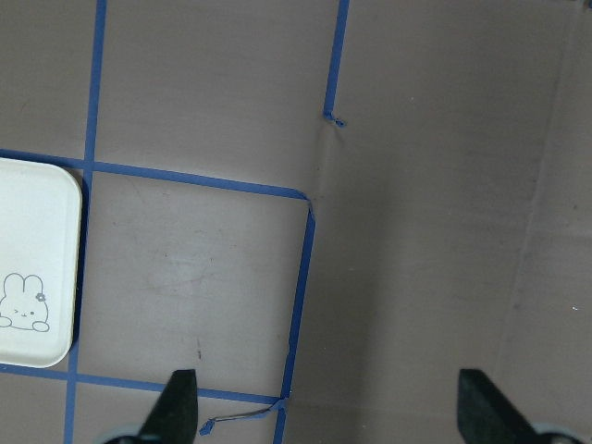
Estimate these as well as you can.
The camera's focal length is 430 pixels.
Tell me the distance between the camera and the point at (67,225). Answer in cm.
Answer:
45.4 centimeters
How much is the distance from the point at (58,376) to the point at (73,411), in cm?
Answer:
4.5 centimeters
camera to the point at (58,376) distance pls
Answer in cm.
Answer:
48.0 centimeters
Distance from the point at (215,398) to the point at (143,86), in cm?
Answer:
35.0 centimeters
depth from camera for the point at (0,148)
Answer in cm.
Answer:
44.4 centimeters
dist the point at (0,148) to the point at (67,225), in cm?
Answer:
10.3 centimeters
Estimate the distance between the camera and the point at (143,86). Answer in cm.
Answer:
44.0 centimeters
